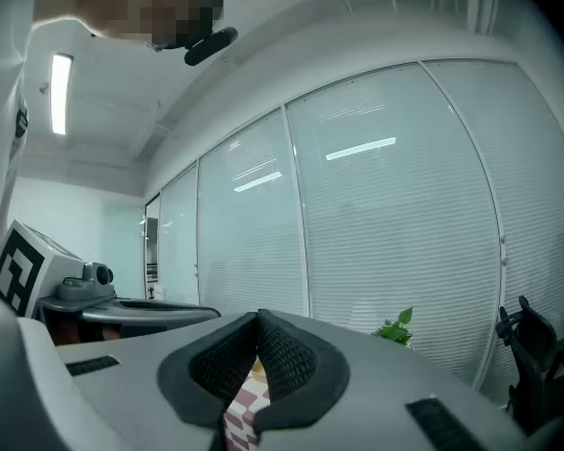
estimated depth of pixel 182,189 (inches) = 67.9
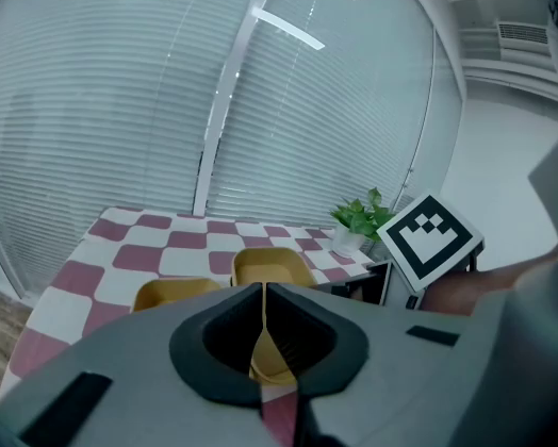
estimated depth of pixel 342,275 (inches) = 16.0
